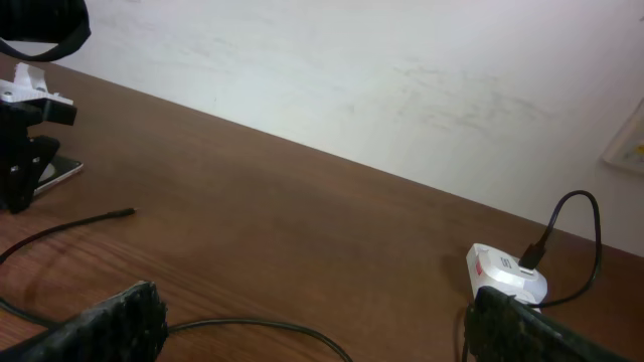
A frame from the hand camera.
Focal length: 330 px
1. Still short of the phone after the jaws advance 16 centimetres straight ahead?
yes
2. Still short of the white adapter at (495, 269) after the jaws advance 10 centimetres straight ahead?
yes
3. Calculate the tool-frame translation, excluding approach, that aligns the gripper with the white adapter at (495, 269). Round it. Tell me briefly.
The gripper should go 18 centimetres right and 15 centimetres down.
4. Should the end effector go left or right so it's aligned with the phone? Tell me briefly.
Easy: left.
